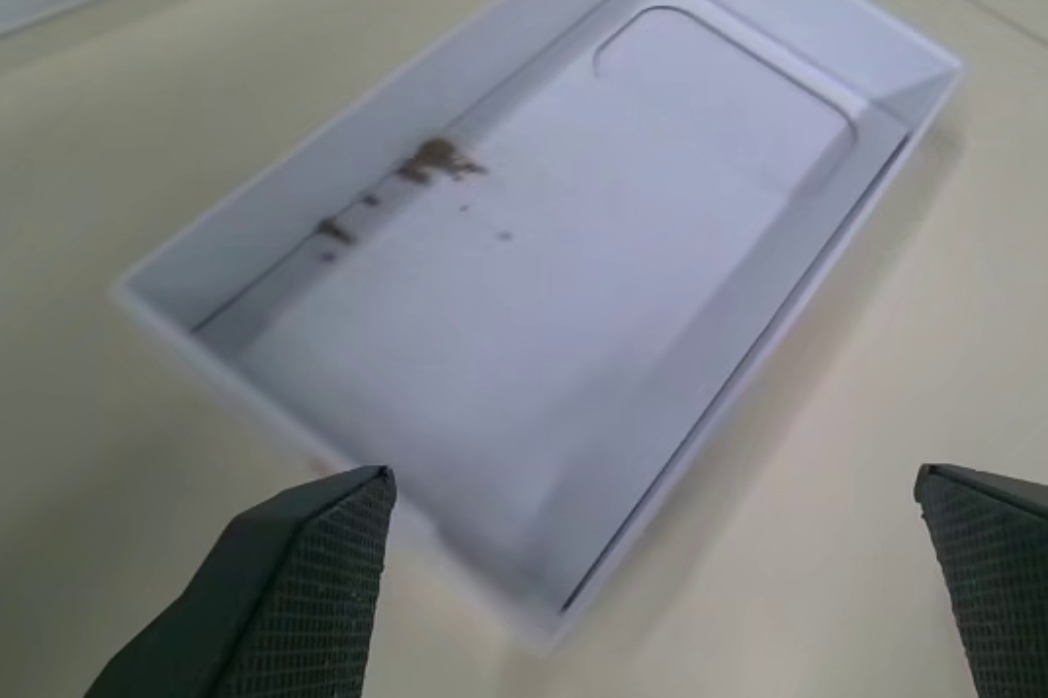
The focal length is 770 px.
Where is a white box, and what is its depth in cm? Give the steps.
Location: (515, 282)
Opposite edges: (395, 73), (761, 361)
Apparent span = √((761 − 395)² + (361 − 73)²) = 466 px
Actual span ≈ 12.7 cm
Depth = focal length × actual span ÷ apparent span = 770 × 12.7 ÷ 466 = 21.0 cm
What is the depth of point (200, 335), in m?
0.171
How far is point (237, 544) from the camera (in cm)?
7.2
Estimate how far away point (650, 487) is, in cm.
17.7
